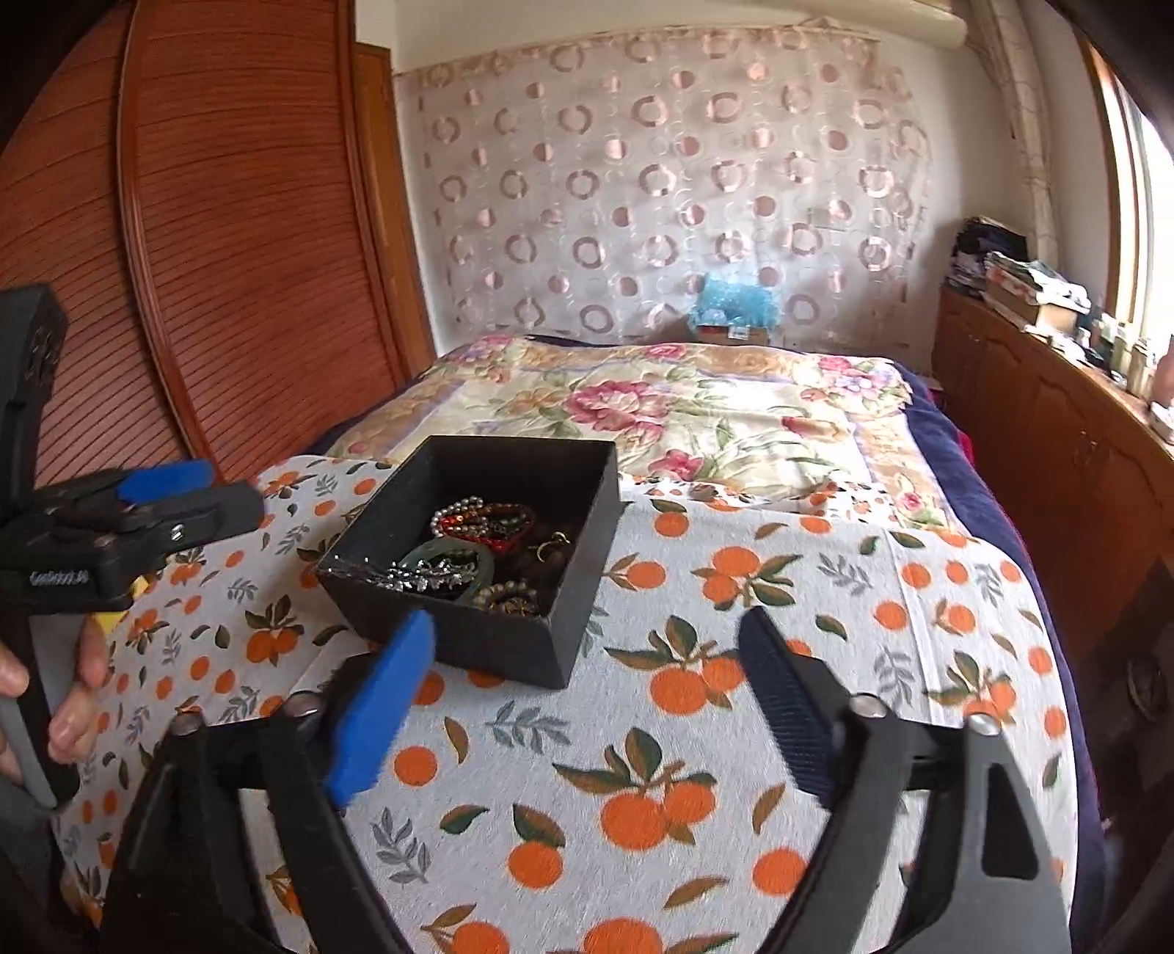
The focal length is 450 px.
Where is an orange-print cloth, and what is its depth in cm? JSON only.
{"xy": [629, 809], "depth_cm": 14.7}
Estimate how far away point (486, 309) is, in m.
2.081
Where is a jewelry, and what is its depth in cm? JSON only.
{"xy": [511, 597], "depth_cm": 22.7}
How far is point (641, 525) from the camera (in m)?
0.280
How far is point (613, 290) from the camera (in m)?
1.884
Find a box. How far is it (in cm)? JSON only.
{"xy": [569, 481], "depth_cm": 27.0}
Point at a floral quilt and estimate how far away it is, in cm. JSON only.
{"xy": [776, 425], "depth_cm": 90.9}
